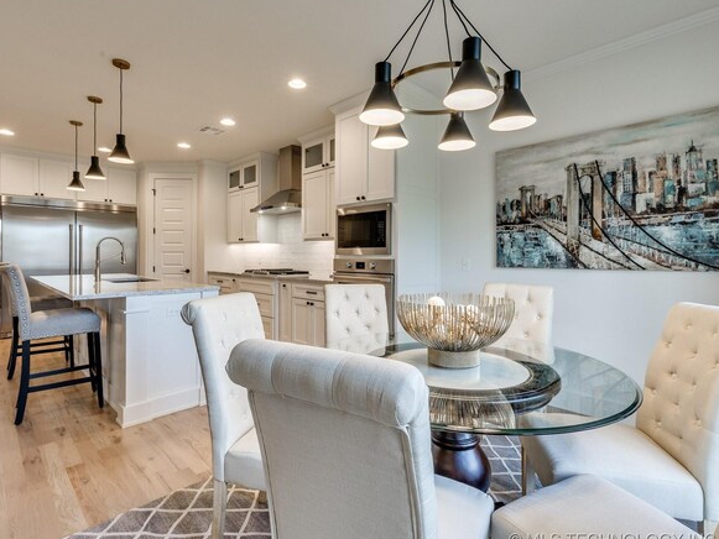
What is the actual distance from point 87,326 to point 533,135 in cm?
359

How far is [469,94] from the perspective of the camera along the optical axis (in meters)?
1.32

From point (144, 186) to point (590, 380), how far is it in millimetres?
6310

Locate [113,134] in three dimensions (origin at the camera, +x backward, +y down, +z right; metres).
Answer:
(-4.54, -1.58, -2.86)

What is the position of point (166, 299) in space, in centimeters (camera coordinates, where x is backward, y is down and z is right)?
(-275, 21, -135)

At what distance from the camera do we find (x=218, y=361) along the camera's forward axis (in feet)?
4.72

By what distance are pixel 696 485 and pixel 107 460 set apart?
8.70 ft

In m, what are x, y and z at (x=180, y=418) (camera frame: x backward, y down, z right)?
(-2.74, 1.03, -1.24)

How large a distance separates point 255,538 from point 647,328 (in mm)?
2518

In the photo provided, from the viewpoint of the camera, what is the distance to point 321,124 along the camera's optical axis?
13.5 ft

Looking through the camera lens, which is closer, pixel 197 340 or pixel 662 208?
pixel 197 340

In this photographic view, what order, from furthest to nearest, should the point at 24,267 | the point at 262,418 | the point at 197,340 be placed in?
the point at 24,267
the point at 197,340
the point at 262,418

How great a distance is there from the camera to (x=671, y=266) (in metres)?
2.34

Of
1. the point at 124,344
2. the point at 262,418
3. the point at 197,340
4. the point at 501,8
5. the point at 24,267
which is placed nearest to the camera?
the point at 262,418

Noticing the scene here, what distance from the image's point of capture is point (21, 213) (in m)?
5.14

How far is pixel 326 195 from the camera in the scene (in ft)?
13.5

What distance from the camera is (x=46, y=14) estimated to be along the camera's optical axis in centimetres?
231

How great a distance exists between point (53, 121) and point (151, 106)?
1.31 meters

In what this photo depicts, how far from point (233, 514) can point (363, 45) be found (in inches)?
110

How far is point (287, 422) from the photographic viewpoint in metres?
0.79

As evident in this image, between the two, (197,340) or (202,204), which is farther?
(202,204)

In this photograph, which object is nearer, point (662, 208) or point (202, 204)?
point (662, 208)

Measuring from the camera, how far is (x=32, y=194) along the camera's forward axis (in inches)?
208
